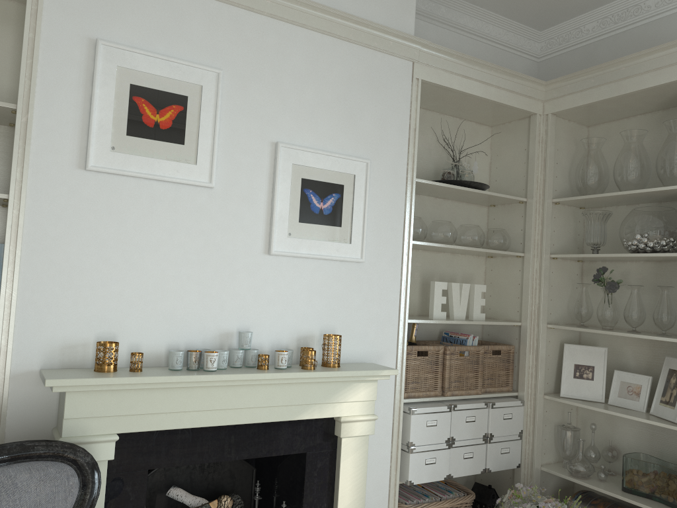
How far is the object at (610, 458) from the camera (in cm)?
332.1
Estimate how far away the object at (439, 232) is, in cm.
331.2
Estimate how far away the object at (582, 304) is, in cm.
342.3
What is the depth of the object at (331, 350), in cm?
261.8
